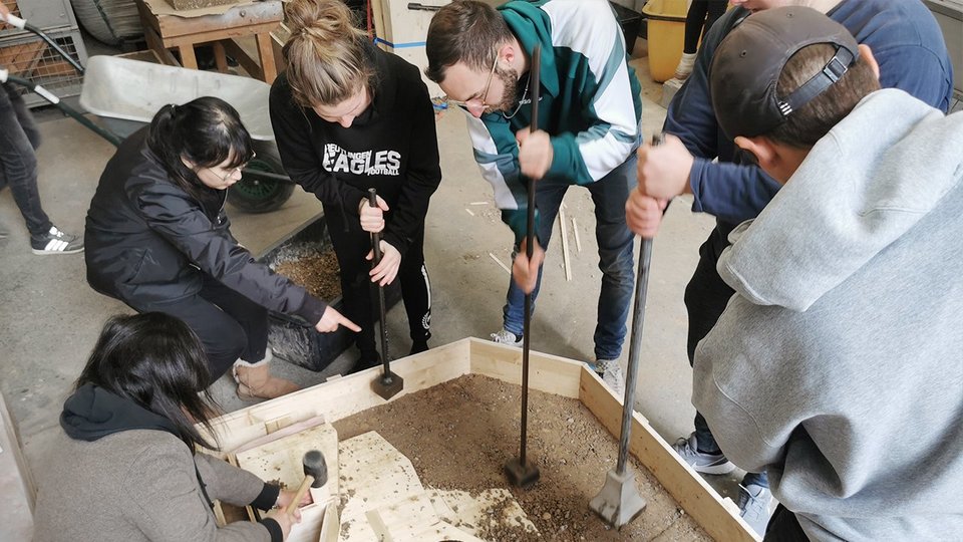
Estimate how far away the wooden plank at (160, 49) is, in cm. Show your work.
Opposite edges: (144, 36), (179, 62)
True size ~ 28.0 cm
Size in pixels = sqrt((179 - 144)**2 + (62 - 36)**2) = 44 px
Focal length ~ 700 px
Distance = focal length * true size / size in pixels = 700 * 28.0 / 44 = 445.5 cm
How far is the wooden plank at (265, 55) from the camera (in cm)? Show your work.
Opposite edges: (263, 33), (271, 83)
True size ~ 28.7 cm
Size in pixels = sqrt((271 - 263)**2 + (83 - 33)**2) = 51 px
Distance = focal length * true size / size in pixels = 700 * 28.7 / 51 = 393.9 cm
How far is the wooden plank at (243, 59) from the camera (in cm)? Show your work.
Opposite edges: (252, 36), (264, 81)
True size ~ 30.0 cm
Size in pixels = sqrt((264 - 252)**2 + (81 - 36)**2) = 47 px
Distance = focal length * true size / size in pixels = 700 * 30.0 / 47 = 446.8 cm
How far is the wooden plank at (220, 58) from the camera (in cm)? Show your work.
Opposite edges: (217, 40), (222, 72)
True size ~ 21.0 cm
Size in pixels = sqrt((222 - 217)**2 + (72 - 40)**2) = 32 px
Distance = focal length * true size / size in pixels = 700 * 21.0 / 32 = 459.4 cm
